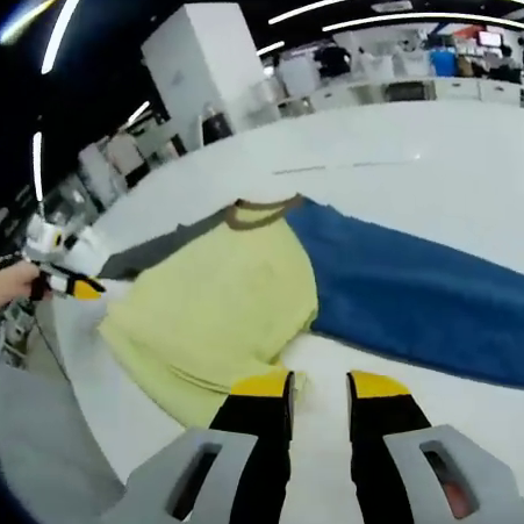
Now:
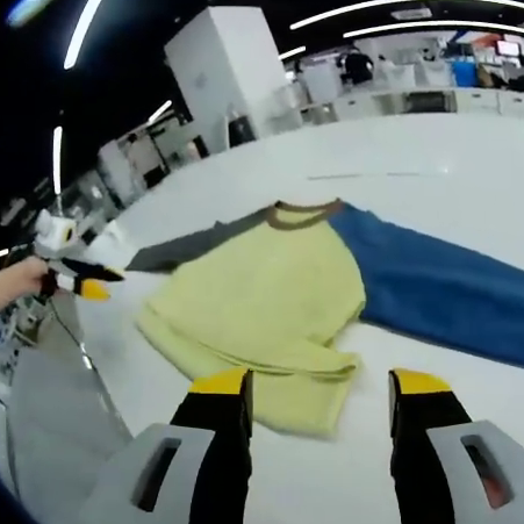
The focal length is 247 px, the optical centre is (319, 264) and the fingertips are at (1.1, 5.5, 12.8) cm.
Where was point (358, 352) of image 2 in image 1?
[305, 369]
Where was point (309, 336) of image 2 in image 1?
[255, 350]
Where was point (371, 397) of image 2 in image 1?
[320, 417]
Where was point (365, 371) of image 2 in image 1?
[313, 389]
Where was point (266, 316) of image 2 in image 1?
[216, 327]
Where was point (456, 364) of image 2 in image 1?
[420, 380]
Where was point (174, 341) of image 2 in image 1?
[135, 354]
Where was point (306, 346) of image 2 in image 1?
[250, 362]
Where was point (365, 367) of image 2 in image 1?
[313, 385]
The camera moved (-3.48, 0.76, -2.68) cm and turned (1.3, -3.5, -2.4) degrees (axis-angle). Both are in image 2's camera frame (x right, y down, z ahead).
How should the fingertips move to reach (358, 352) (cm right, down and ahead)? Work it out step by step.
In image 1: (305, 369)
Lens distortion: small
Corrected for the turn = (305, 369) rotated by (-1.3, 3.5, 2.4) degrees = (316, 375)
Parallax in x = 316 - 358 = -42 px
Pixels from centre = 316 - 319 = -3 px
Depth = (focal length × move right - pixels from centre × move ahead) / parallax = (247 × (-3.48) - (-3) × (-2.68)) / (-42) = (-859.56 - 8.04) / (-42) = -867.6 / (-42) = 20.7 cm
Right of the camera ≈ 3.4 cm
Down from the camera ≈ 7.8 cm
Offset = (right, down, depth) - fingertips = (3.4, 7.8, 20.7) - (1.1, 5.5, 12.8) = (2.3, 2.3, 7.9) cm
Between the fingers? no
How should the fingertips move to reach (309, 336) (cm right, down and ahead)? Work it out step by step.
In image 1: (255, 350)
Lens distortion: too large to triangulate
Estimated depth ≈ 22.3 cm
Right of the camera ≈ -0.9 cm
Down from the camera ≈ 6.7 cm
Offset = (right, down, depth) - fingertips = (-0.9, 6.7, 22.3) - (1.1, 5.5, 12.8) = (-2.0, 1.2, 9.5) cm
Between the fingers? no
